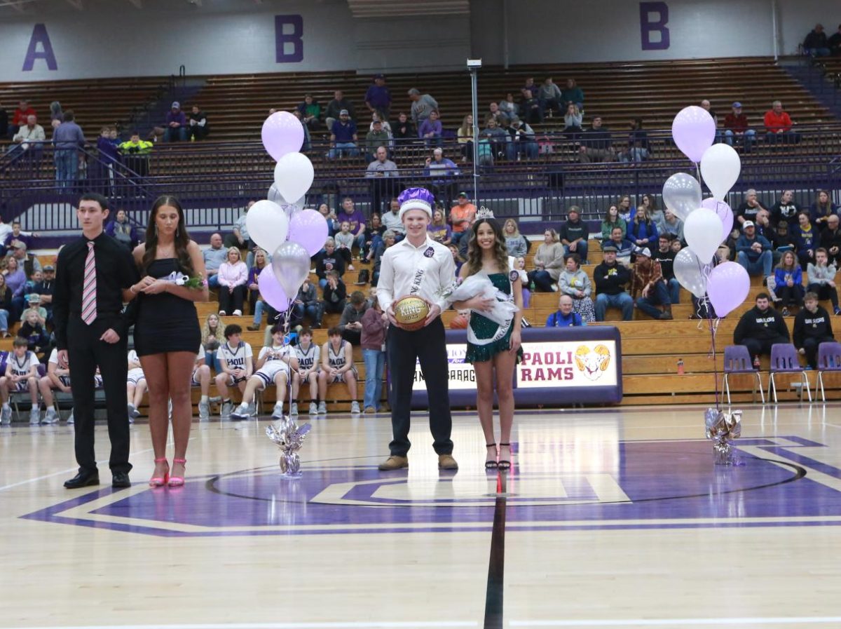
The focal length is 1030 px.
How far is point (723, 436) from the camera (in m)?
6.961
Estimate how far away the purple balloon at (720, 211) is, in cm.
870.3
